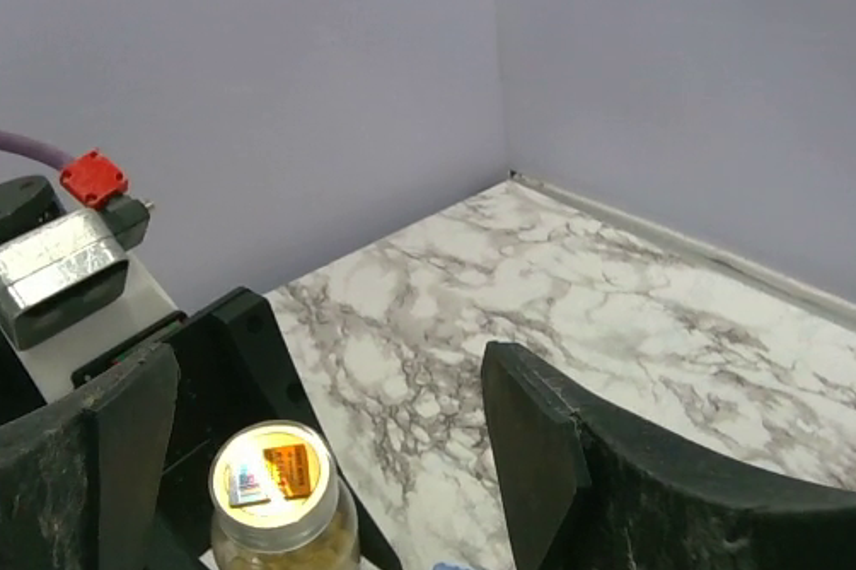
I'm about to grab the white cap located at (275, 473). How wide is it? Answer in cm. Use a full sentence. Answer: The real-world width of the white cap located at (275, 473) is close to 3.9 centimeters.
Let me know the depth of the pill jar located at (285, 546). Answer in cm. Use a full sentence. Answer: Seen from the camera, the pill jar located at (285, 546) lies at a depth of 20.3 centimeters.
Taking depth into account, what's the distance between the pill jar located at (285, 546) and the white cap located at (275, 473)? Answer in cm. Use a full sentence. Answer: In the real scene, the pill jar located at (285, 546) and the white cap located at (275, 473) are separated by 2.2 centimeters, point to point.
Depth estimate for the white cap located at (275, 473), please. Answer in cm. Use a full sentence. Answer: The z-distance from the camera to the white cap located at (275, 473) is 20.8 centimeters.
